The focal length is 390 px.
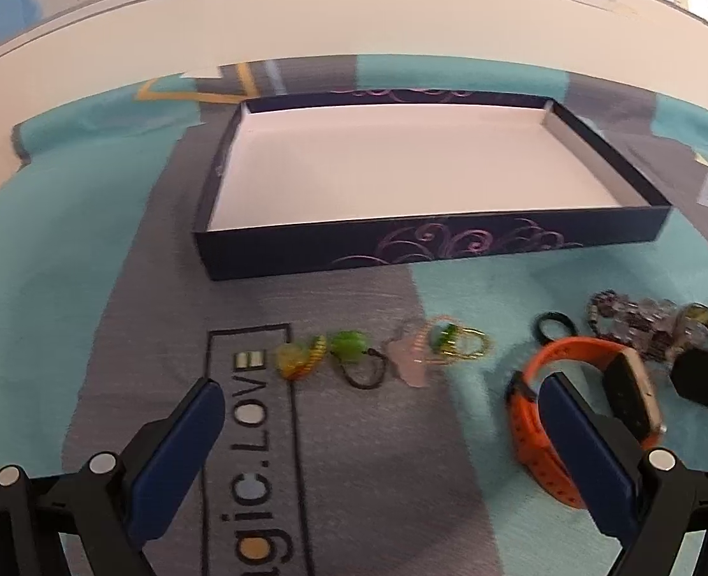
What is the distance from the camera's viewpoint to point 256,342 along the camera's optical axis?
6.75 inches

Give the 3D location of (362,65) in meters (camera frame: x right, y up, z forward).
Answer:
(0.006, 0.224, 0.351)

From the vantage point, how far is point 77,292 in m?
0.190

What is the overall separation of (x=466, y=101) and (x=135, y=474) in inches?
14.05

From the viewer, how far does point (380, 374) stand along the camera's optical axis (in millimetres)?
160

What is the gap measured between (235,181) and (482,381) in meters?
0.204

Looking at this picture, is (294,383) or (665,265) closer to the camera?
(294,383)

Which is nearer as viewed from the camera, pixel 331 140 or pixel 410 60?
pixel 331 140

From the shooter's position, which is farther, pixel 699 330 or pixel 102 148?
pixel 102 148

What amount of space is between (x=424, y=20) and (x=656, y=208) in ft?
0.977

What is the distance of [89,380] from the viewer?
0.152m

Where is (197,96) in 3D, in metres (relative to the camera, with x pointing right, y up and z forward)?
(-0.166, 0.196, 0.350)

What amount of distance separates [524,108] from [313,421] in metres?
0.337

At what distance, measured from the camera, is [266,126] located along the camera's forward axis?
31.0cm

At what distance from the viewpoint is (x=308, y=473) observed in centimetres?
13.1

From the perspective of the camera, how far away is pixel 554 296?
0.187 m

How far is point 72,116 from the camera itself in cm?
33.1

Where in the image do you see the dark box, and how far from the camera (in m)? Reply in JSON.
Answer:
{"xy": [428, 247], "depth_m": 0.197}
